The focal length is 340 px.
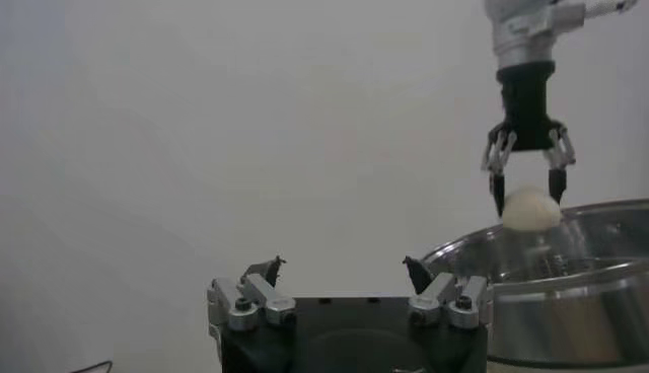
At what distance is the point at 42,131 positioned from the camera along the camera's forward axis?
2.072ft

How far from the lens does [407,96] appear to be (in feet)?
2.297

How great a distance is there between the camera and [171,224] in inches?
26.14

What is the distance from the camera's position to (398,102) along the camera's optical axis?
2.291 ft

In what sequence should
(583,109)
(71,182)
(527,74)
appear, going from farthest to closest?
(583,109)
(71,182)
(527,74)

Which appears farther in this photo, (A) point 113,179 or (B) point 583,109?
(B) point 583,109

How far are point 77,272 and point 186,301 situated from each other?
0.715 feet

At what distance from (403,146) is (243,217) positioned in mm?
362

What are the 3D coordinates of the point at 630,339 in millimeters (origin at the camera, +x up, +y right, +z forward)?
(-109, 227, 247)

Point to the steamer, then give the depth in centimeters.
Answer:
[568, 279], 25.9 centimeters

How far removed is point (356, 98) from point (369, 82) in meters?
0.044

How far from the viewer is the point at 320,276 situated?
0.691 m

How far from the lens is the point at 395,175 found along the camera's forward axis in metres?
0.707

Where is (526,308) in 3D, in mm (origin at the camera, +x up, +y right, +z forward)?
(-97, 168, 276)

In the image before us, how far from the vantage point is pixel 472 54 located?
0.713m

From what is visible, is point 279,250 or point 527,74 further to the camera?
point 279,250

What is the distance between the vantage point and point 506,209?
45.8 cm

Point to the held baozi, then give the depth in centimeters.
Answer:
(531, 209), 43.7 centimeters

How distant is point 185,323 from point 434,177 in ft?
1.962
